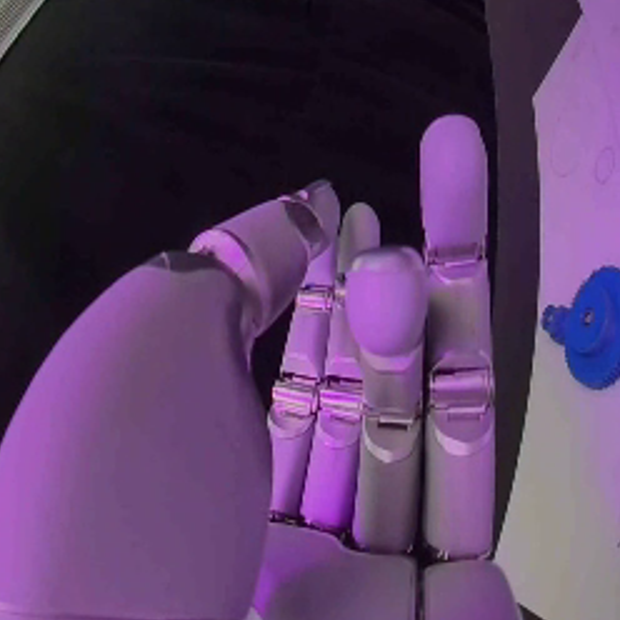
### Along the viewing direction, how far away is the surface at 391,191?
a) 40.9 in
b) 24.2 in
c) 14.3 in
b

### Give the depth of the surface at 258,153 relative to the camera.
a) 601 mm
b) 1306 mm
a

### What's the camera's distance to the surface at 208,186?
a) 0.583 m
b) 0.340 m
a

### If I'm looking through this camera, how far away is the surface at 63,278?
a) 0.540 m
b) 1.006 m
a

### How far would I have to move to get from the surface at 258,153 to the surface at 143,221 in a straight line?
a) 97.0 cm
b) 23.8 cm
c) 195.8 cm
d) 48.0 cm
b

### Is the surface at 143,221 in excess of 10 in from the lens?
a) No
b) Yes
b

